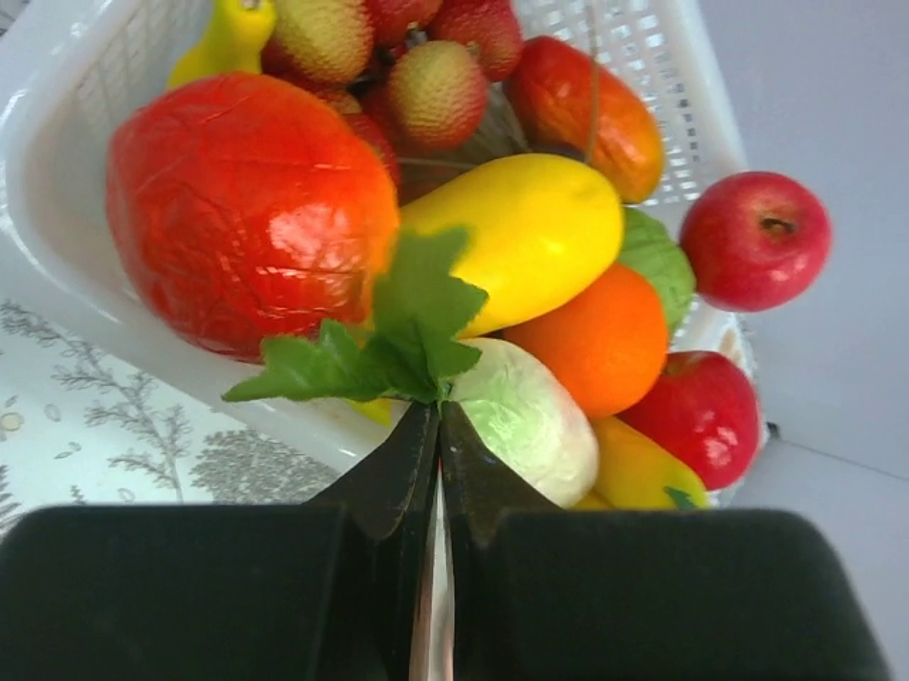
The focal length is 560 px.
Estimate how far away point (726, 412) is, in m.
0.271
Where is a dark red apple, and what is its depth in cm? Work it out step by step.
Pixel: (756, 237)
Edges: (733, 174), (781, 303)
Size in pixels = sqrt((781 - 733)**2 + (303 - 174)**2) = 138 px
Real size ~ 7.7 cm
Distance = focal length * real size / size in pixels = 560 * 7.7 / 138 = 31.2 cm
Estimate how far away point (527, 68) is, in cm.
27.2
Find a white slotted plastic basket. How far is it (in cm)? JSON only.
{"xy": [83, 63], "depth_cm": 12.9}
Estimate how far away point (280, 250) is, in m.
0.123
